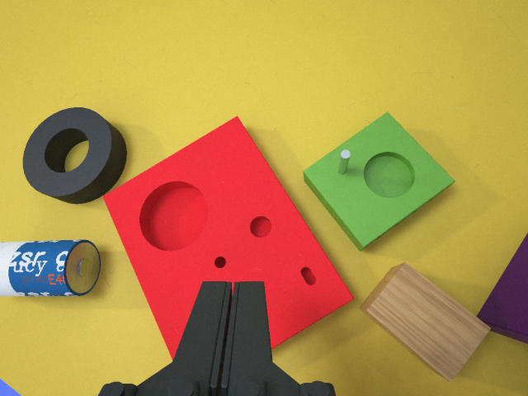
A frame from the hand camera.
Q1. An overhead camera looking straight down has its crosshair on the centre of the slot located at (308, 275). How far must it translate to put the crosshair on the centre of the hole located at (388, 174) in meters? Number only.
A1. 0.072

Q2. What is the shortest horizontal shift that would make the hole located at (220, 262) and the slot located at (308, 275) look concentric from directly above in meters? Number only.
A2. 0.050

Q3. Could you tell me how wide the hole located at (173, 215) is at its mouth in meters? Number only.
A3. 0.043

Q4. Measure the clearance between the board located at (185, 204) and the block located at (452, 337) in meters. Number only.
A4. 0.006

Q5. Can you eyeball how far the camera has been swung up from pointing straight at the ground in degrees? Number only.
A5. 18

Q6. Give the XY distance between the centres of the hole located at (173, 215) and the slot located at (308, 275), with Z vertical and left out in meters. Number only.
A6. 0.087

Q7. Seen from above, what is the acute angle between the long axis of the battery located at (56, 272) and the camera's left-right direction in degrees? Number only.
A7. 0

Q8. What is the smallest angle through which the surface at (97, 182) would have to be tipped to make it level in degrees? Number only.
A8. 89

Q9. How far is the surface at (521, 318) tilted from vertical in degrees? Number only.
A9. 13

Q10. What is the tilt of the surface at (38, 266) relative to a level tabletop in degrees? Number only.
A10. 1

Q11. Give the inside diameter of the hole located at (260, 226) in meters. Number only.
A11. 0.013

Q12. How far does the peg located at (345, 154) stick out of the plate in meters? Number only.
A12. 0.024

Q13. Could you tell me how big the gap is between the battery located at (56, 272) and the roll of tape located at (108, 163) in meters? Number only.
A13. 0.028

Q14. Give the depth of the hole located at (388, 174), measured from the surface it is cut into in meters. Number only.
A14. 0.006

